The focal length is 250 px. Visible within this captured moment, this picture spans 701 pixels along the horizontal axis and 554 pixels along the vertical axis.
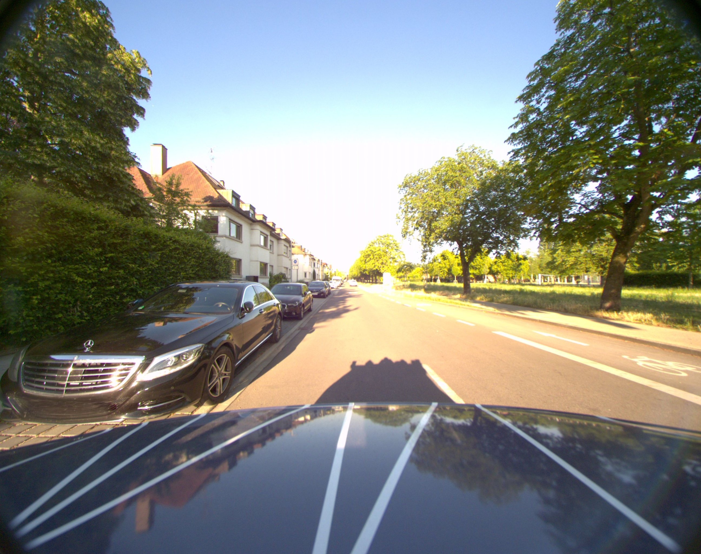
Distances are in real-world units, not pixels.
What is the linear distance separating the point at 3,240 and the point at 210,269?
6442 millimetres

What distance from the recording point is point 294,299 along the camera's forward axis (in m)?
9.68

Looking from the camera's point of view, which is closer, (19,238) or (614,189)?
(19,238)

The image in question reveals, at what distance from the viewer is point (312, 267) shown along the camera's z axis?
6399 centimetres

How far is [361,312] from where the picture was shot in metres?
12.3

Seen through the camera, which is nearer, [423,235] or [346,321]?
[346,321]

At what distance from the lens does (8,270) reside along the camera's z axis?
13.3ft

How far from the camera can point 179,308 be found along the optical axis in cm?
473

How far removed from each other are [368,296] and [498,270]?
60.5 meters

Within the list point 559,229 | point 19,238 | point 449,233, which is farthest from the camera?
point 449,233

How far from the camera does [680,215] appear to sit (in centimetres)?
871

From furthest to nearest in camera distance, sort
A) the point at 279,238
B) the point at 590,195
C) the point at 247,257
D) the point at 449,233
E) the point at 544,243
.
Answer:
the point at 279,238 > the point at 247,257 > the point at 449,233 > the point at 590,195 > the point at 544,243

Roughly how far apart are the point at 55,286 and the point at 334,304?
1253cm

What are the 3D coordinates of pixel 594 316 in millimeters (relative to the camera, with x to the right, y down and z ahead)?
(8293, 1263, 8414)

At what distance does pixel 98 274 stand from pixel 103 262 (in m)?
0.33

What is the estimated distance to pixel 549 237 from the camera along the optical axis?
8903mm

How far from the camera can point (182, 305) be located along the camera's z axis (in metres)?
4.78

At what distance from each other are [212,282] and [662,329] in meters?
15.1

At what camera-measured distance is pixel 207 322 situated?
3.74 m

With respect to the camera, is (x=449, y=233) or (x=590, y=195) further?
(x=449, y=233)

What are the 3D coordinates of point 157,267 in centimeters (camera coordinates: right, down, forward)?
(-597, -36, 755)

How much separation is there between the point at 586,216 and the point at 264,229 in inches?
942

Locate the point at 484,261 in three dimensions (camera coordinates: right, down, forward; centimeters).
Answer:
(3408, -465, 6338)
